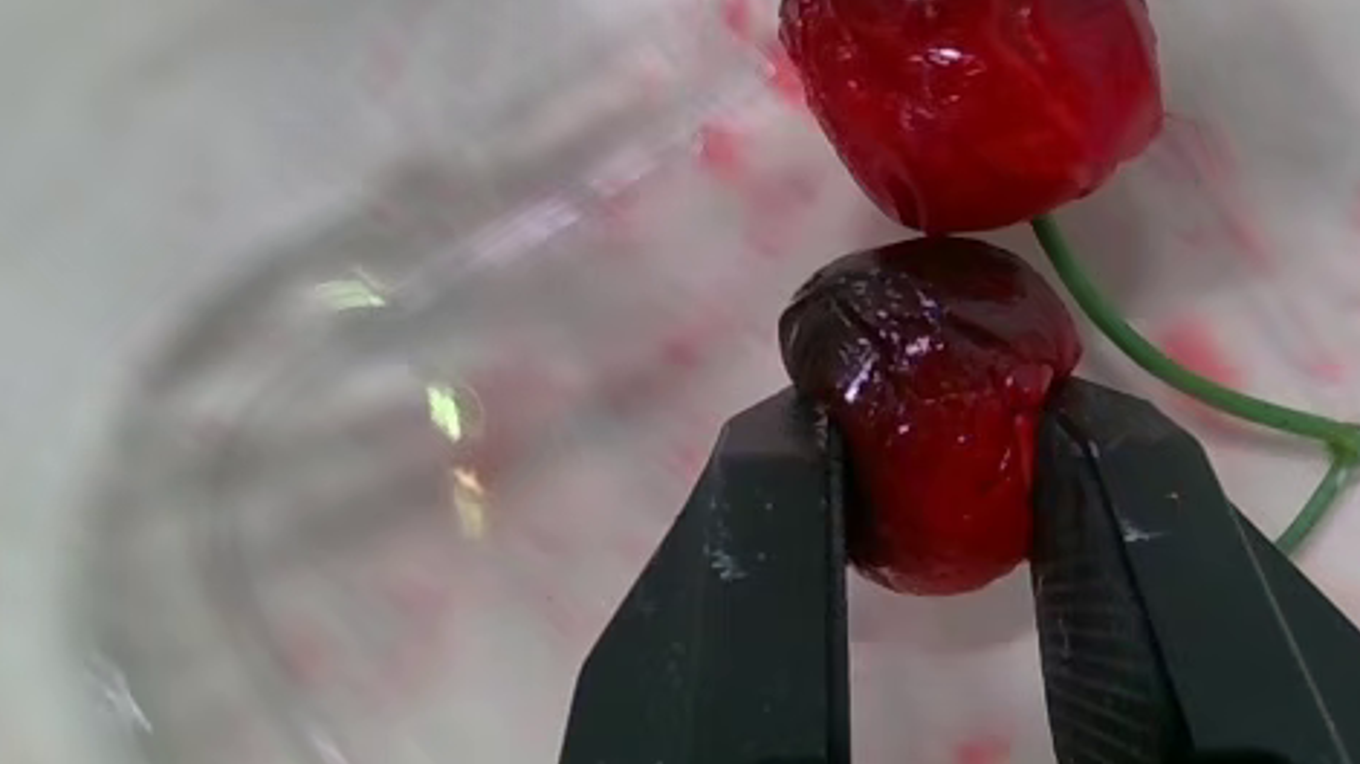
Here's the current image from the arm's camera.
1. How wide do my fingers need to spread to hold the red cherry at pixel [930, 345]? Roughly is fine. Don't use digits.
Two centimetres
2. how big is the red cherry at pixel [930, 345] lengthwise
Roughly is fine. Don't use digits.
Three centimetres
